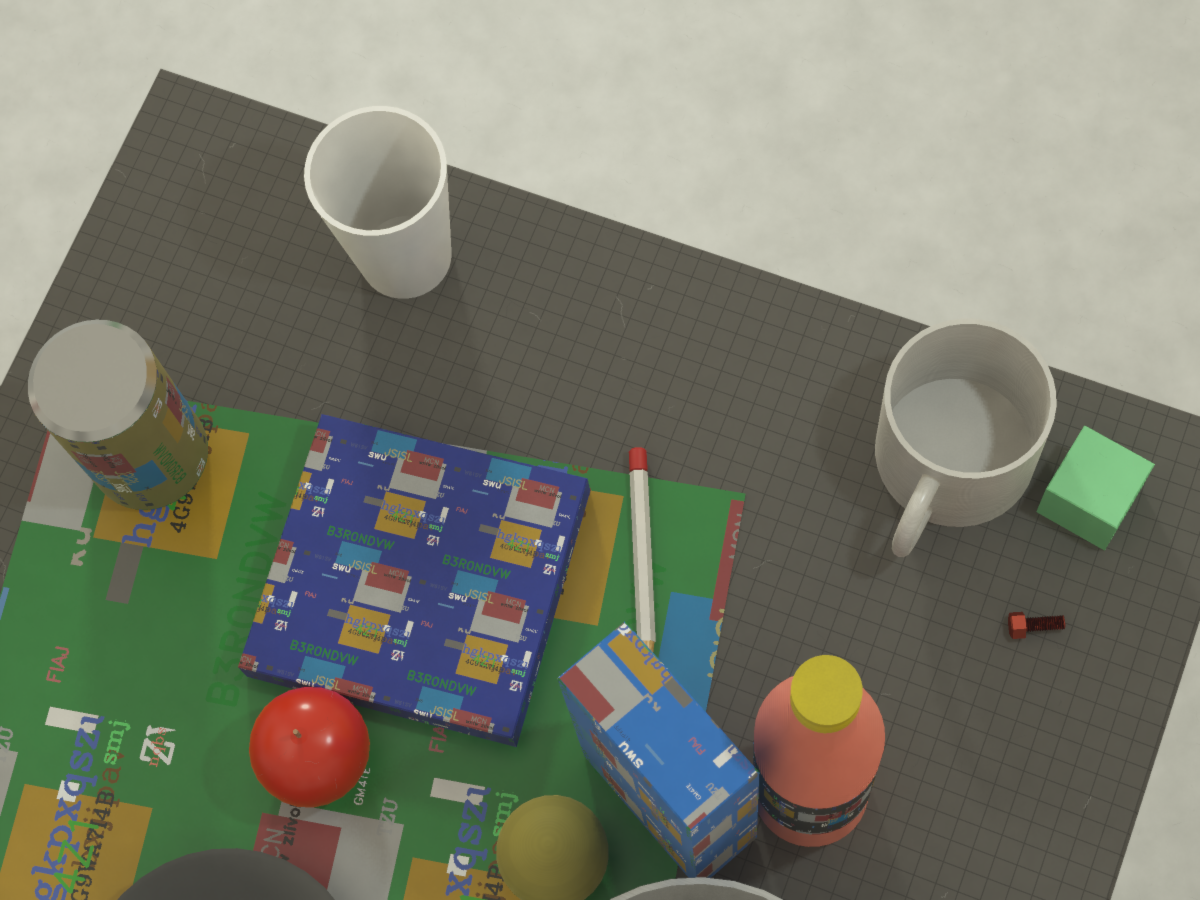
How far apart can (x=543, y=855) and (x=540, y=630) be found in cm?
12.7

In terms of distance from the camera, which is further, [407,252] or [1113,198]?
[1113,198]

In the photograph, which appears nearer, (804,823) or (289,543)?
(804,823)

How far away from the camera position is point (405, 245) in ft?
3.824

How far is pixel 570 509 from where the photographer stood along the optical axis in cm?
117.7

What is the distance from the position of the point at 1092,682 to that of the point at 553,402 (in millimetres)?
327

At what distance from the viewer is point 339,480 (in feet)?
3.905

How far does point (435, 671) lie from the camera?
3.782 feet

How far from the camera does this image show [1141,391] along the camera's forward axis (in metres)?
2.156

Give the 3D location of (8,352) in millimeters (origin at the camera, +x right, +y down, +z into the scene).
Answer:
(-601, -99, 2243)

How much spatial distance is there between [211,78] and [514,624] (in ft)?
4.332

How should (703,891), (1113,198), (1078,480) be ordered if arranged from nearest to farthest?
1. (703,891)
2. (1078,480)
3. (1113,198)

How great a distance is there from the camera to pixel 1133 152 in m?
2.239

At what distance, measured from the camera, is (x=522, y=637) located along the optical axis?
3.792 ft

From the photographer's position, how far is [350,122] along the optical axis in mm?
1169

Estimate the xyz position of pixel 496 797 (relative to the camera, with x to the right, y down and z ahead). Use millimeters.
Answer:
(-54, 181, 1153)

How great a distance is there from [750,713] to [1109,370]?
1.110 meters

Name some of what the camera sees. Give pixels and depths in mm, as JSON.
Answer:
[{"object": "mug", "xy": [962, 425], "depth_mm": 1200}, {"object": "pencil", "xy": [642, 546], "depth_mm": 1183}]
